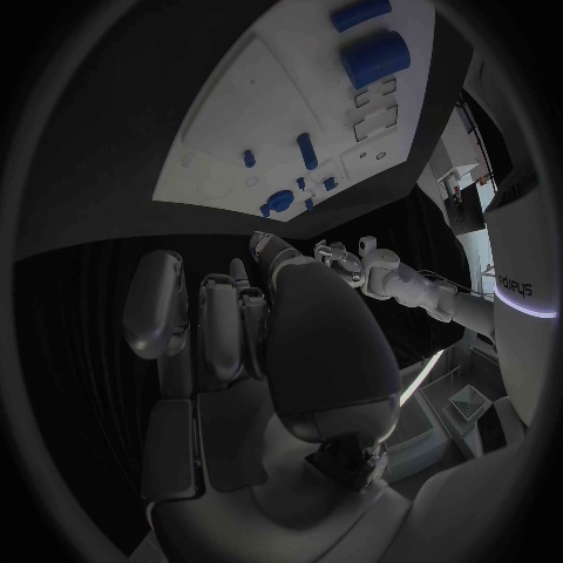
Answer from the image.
How far apart, point to point, are the point at (197, 135) and the point at (316, 181)?
a: 256 mm
b: 488 mm
a
Is it the point at (185, 183) or the point at (237, 138) that's closer to the camera?
a: the point at (237, 138)
b: the point at (185, 183)
a
depth of the point at (197, 135)
a: 114 mm
b: 240 mm
a
Please tell me the depth of the point at (290, 216) as seen from the camera.
a: 1435 mm
b: 830 mm
c: 480 mm
c
Identify the one closer to the camera: the point at (317, 191) or the point at (316, 181).
a: the point at (316, 181)
b: the point at (317, 191)
a
